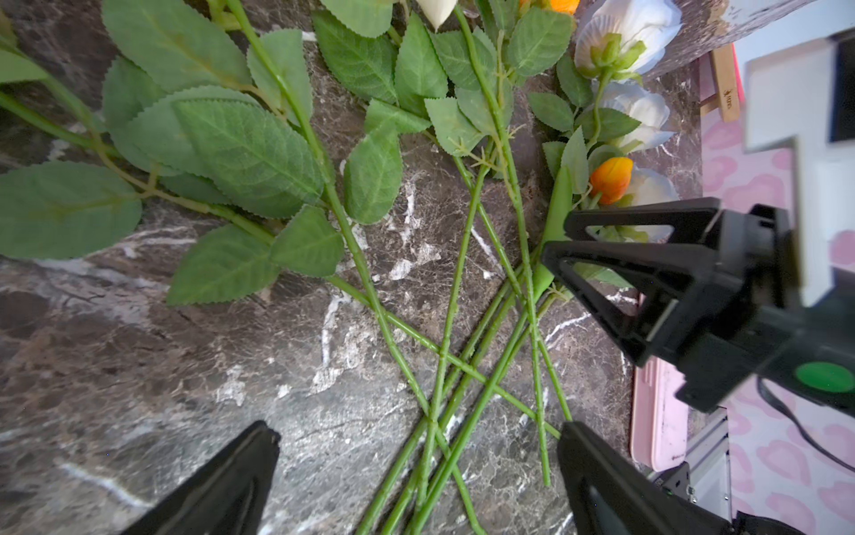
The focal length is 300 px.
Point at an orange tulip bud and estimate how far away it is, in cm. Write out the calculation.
Pixel: (610, 179)
Edges: (603, 163), (623, 194)
Span in the image = √((623 - 603)² + (194 - 163)²) = 37 px
Real span ≈ 3.3 cm
Distance from the camera = focal length × real span / span in the image = 300 × 3.3 / 37 = 26.8 cm
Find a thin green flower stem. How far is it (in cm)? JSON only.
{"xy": [63, 136], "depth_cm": 12.0}
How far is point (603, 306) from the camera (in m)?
0.18
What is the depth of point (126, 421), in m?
0.13
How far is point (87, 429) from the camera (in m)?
0.12
